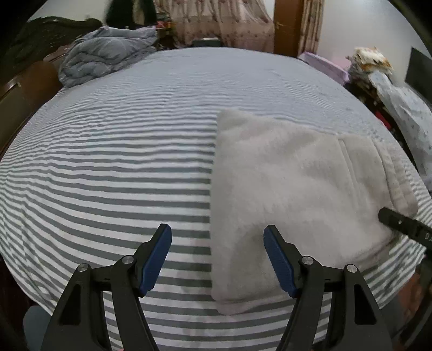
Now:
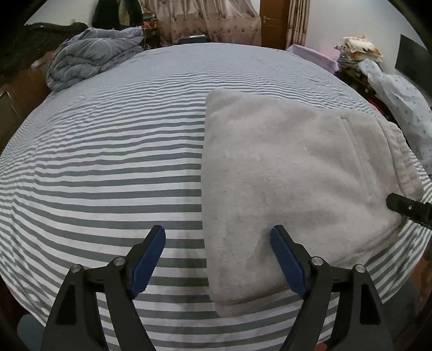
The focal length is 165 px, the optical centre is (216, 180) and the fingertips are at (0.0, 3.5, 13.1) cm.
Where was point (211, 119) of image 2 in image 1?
[222, 137]
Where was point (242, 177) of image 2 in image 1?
[246, 193]
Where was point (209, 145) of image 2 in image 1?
[218, 162]
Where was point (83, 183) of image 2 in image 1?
[99, 188]
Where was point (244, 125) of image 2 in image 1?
[251, 145]
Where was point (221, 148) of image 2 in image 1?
[229, 165]
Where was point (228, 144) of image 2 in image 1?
[236, 162]
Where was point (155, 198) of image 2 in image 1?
[167, 207]
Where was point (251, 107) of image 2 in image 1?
[259, 128]
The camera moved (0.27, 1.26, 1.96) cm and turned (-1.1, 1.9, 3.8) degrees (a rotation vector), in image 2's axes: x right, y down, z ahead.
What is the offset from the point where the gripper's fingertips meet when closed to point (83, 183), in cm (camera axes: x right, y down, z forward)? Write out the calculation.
Match in image 1: (99, 188)
Lens distortion: too large to triangulate
Estimated depth ≈ 15.3 cm
Right of the camera ≈ -16.1 cm
Down from the camera ≈ 0.3 cm
Offset = (right, down, depth) - fingertips = (-16.1, 0.3, 15.3) - (0.0, 3.5, 13.1) = (-16.1, -3.2, 2.2) cm
Is that point where the fingertips would close? no
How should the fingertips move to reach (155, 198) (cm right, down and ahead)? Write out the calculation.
Match in image 1: (167, 207)
Lens distortion: small
Without the rotation = (167, 207) rotated by (1.1, -1.9, -3.8) degrees = (163, 207)
Disparity in y = 207 - 198 = 9 px, too small to triangulate
Estimated depth ≈ 14.7 cm
Right of the camera ≈ -5.7 cm
Down from the camera ≈ 1.6 cm
Offset = (right, down, depth) - fingertips = (-5.7, 1.6, 14.7) - (0.0, 3.5, 13.1) = (-5.7, -1.9, 1.6) cm
Is that point where the fingertips would close? no
